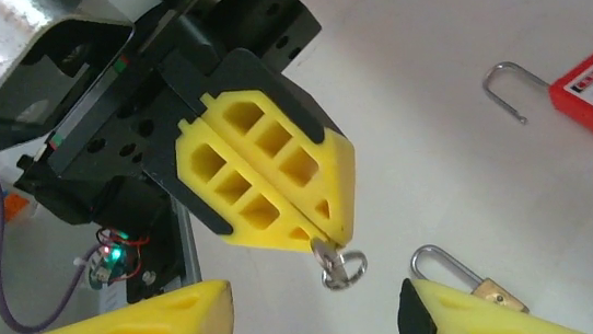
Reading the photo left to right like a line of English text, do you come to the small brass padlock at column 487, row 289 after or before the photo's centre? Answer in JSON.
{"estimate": "after"}
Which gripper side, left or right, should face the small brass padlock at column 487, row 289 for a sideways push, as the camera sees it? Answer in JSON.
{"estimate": "right"}
